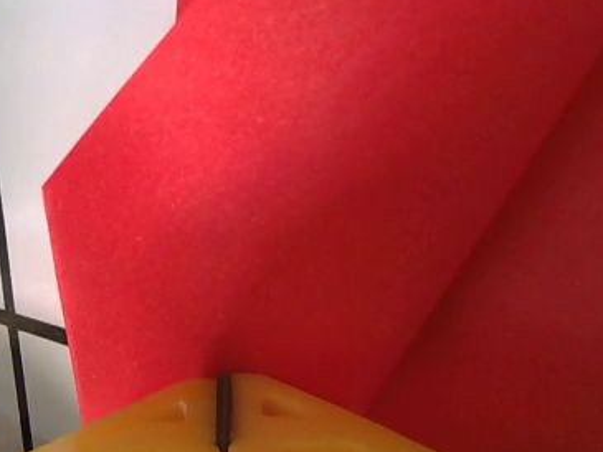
the spot at <293, 449> depth (centimeters): 7.3
distance camera to the spot at <562, 292> (centimeters): 7.8
camera-to-spot at <476, 104> distance (centimeters): 7.3
depth of the spot at <453, 428> (centimeters): 8.8
viewer distance to the spot at <392, 211> (centimeters): 8.0
range to the spot at <470, 444> (centimeters): 8.8
the spot at <167, 446> observed depth (centimeters): 7.1
